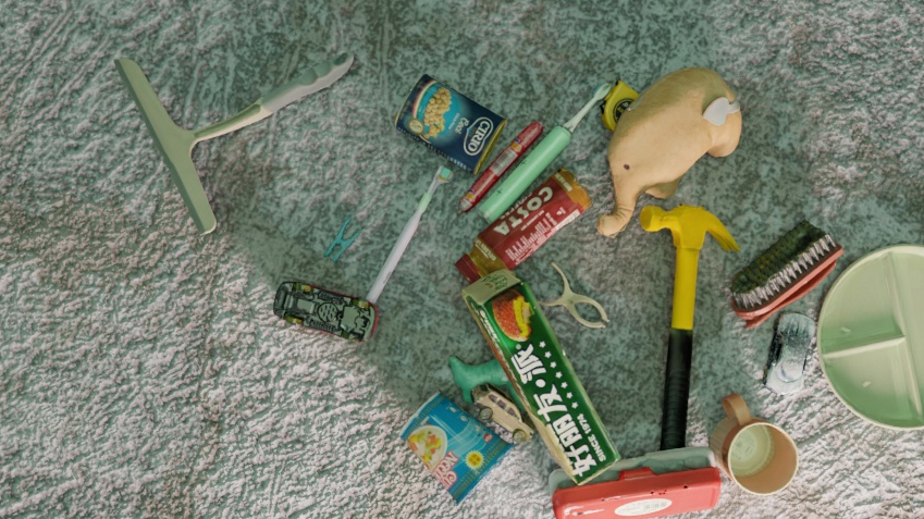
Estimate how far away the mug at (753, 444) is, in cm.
118.1
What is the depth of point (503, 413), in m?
1.152
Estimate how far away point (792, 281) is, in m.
1.173
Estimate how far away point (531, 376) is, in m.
1.099
